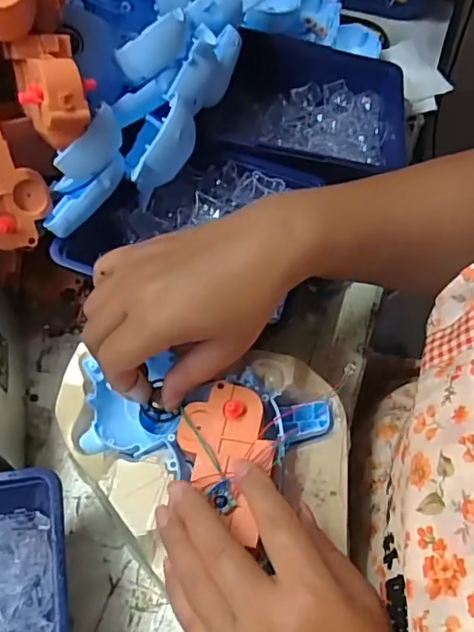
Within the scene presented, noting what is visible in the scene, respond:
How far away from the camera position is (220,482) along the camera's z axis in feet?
0.940

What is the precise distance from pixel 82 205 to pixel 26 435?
0.532 ft

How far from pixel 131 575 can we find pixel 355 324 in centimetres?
24.3

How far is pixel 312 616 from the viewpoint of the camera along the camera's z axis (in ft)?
0.700

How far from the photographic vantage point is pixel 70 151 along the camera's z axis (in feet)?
1.115

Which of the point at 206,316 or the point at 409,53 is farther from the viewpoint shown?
the point at 409,53

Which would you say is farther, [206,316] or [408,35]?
[408,35]

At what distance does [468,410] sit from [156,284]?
165 mm

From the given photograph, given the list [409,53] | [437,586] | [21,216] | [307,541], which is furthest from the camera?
[409,53]

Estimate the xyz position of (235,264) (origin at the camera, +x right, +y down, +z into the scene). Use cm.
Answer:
(0.0, -2.6, 28.5)

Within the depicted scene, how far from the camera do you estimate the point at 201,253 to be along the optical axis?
28.9cm

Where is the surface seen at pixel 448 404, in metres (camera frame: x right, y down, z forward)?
(0.099, 0.042, 0.244)

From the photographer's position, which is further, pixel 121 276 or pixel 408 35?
pixel 408 35

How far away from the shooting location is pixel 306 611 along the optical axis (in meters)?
0.215

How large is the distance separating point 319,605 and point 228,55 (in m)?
0.377

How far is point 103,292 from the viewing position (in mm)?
315

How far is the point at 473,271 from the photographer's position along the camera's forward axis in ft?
0.835

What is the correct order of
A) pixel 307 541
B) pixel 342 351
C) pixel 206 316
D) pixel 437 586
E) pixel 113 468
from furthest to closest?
pixel 342 351, pixel 113 468, pixel 206 316, pixel 307 541, pixel 437 586

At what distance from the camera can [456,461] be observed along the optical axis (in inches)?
8.93

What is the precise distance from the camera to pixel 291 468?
1.055ft

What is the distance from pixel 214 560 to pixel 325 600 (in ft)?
0.179

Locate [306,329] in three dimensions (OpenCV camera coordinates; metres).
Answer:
(0.055, 0.012, 0.419)

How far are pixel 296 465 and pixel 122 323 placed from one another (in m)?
0.136
